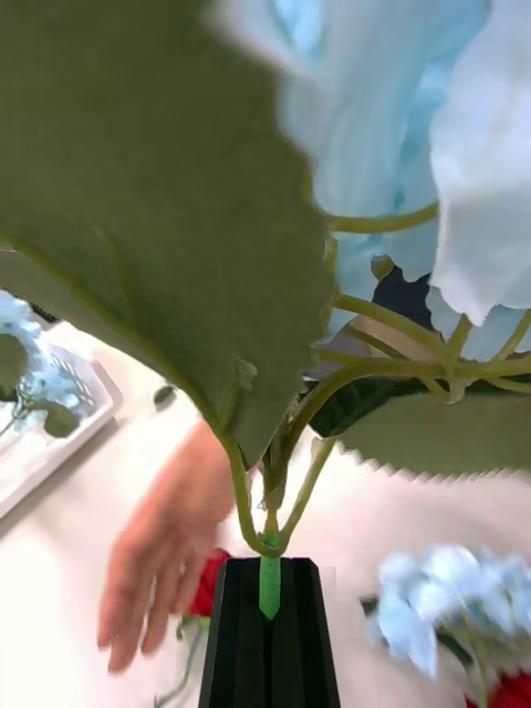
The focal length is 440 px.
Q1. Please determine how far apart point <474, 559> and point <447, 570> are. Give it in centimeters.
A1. 2 centimeters

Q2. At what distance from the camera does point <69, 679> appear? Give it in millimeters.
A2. 449 millimeters

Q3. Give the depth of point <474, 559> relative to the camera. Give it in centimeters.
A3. 34 centimeters

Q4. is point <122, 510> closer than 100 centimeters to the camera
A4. Yep

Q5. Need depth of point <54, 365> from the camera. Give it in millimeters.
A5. 756 millimeters

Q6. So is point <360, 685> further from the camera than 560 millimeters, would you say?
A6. Nope

